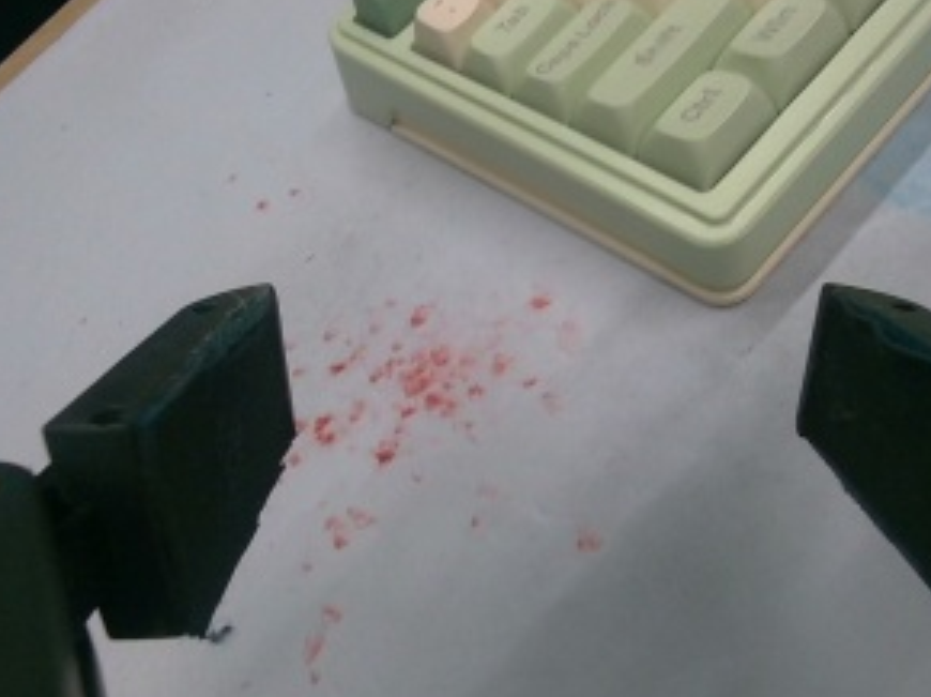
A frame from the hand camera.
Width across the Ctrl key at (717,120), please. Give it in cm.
2.2 cm
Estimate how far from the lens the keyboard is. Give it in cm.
13.7 cm
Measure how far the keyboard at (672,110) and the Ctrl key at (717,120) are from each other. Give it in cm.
1.0 cm
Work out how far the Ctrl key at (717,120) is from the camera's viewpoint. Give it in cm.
13.1 cm
